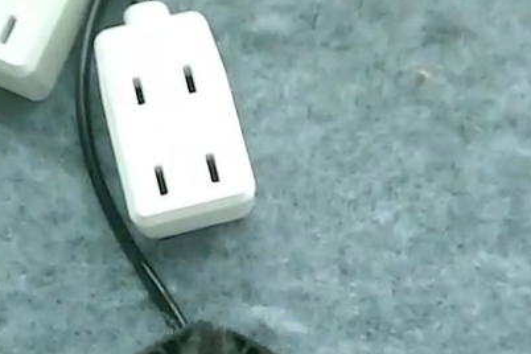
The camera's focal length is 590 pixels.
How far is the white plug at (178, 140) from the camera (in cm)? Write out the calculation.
Physical span ~ 5.8 cm
Endpoints: (145, 2), (199, 227)
Span in pixels = sqrt((199 - 145)**2 + (227 - 2)**2) = 231 px
Distance = focal length * physical span / span in pixels = 590 * 5.8 / 231 = 14.8 cm
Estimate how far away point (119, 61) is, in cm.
13.9
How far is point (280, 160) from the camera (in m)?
0.156
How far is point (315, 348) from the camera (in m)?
0.148
